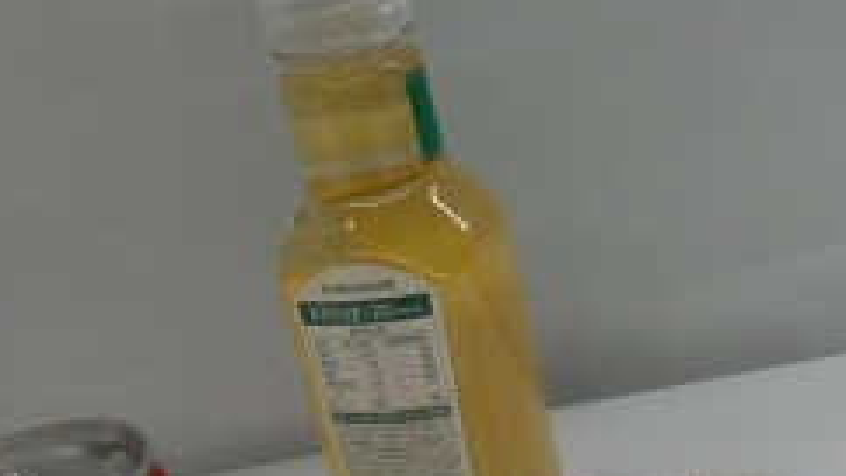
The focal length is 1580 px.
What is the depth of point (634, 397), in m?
0.608
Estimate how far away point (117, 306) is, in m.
0.600
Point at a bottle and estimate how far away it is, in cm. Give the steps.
Location: (400, 274)
Edge pixels: (292, 328), (517, 276)
Size in the image = sqrt((517 - 292)^2 + (328 - 276)^2) = 231 px
True size ≈ 6.7 cm
Depth = focal length * true size / size in the image = 1580 * 6.7 / 231 = 45.8 cm
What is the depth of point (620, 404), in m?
0.607
